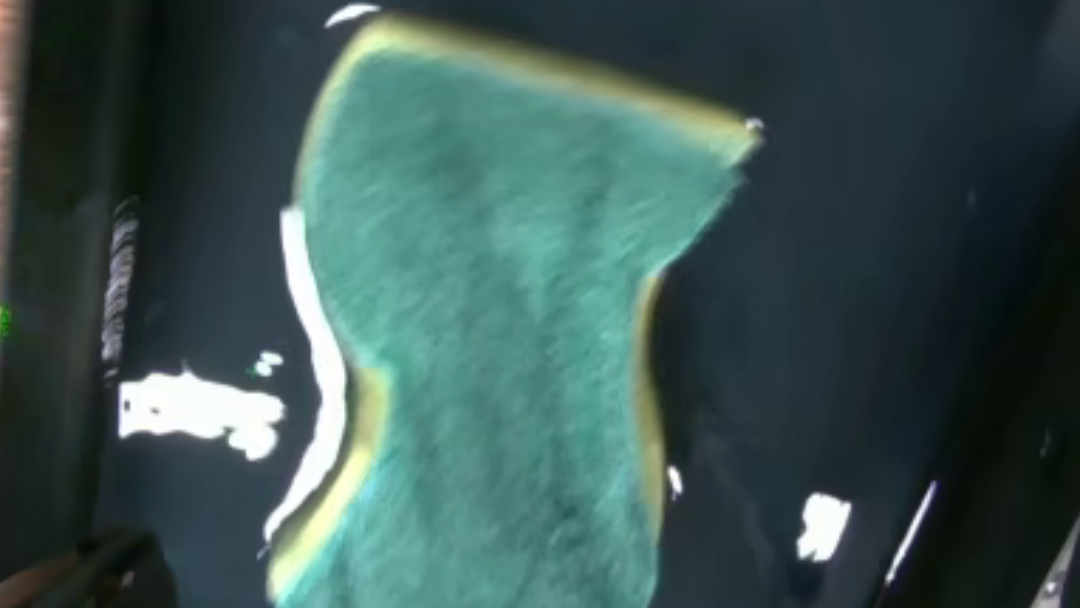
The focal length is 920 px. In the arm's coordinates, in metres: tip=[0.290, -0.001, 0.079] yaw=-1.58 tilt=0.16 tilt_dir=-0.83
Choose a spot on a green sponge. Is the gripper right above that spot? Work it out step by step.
Green sponge: at (510, 182)
Going straight down, the gripper lands at: (571, 329)
Error right in the picture ≈ -0.009 m
Error up in the picture ≈ 0.025 m
Picture right, in the arm's axes = (cos(yaw), sin(yaw)) = (cos(-1.58), sin(-1.58)) = (-0.009, -1.000)
Picture up, in the arm's axes = (-sin(yaw), cos(yaw)) = (1.000, -0.009)
Move = error right × picture right + error up × picture up = -0.009 × (-0.009, -1.000) + 0.025 × (1.000, -0.009) = (0.025, 0.009) m
Goal = tip + move = (0.290, -0.001) + (0.025, 0.009) = (0.315, 0.008) m
Length of the move = √(0.025² + 0.009²) = 0.027 m
Lined up (within 0.02 m)? 0.027 ≥ 0.02, so no
